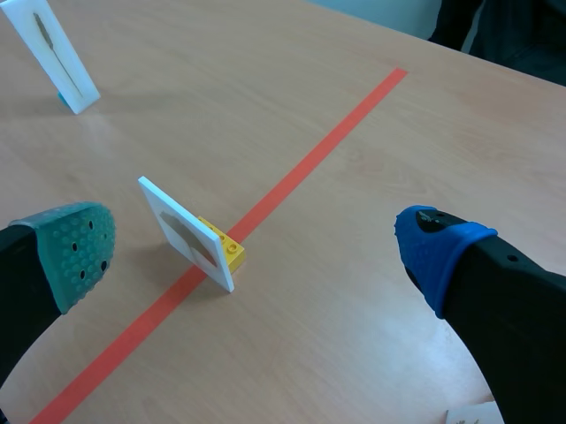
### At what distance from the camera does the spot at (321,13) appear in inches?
Approx. 24.9 inches.

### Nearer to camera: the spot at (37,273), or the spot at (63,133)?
The spot at (37,273).

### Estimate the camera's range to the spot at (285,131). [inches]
Approx. 18.0 inches.

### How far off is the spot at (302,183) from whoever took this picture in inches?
Approx. 16.0 inches.

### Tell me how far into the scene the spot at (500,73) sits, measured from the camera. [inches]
Approx. 20.3 inches.

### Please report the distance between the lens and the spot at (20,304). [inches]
Approx. 3.1 inches.

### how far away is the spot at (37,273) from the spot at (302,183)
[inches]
Approx. 13.3 inches.

